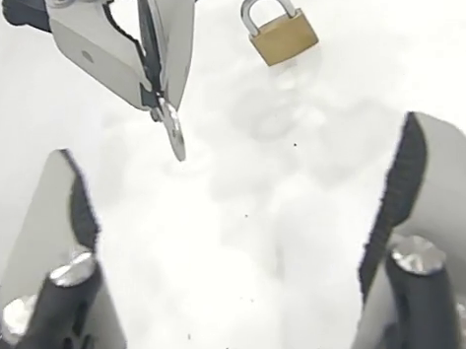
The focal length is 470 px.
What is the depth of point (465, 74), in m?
0.283
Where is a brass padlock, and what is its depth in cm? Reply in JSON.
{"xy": [283, 36], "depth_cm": 35.8}
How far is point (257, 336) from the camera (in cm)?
25.8
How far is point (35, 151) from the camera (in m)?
1.829
